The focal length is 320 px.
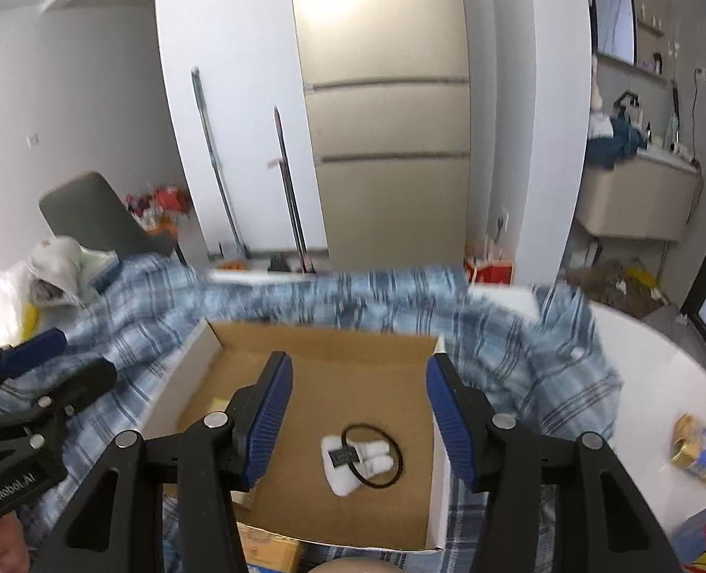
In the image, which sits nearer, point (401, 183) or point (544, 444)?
point (544, 444)

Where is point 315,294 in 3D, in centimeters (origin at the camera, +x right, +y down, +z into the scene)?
(-4.6, 1.0, 38.6)

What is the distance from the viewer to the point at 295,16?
2.274 feet

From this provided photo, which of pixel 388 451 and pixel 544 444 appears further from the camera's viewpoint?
pixel 388 451

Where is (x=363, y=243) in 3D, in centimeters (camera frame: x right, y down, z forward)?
(3.7, -15.8, 117.2)

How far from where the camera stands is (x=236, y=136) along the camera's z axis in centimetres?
143.7

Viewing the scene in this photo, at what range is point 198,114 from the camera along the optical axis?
136.7 centimetres

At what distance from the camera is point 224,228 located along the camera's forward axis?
179.4 cm

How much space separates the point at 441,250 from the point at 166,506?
1124 millimetres

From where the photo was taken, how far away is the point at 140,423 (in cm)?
20.5

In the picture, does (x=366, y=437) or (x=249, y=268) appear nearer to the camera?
(x=366, y=437)

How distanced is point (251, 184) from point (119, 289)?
1360 millimetres

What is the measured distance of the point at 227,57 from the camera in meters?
1.17

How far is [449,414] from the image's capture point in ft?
0.30

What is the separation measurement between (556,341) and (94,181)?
48.33 inches

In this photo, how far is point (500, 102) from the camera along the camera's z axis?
1151mm

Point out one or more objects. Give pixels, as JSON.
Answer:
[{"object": "small yellow carton", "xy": [702, 450]}, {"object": "black elastic ring", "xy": [360, 455]}]

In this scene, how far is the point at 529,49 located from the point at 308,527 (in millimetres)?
1316
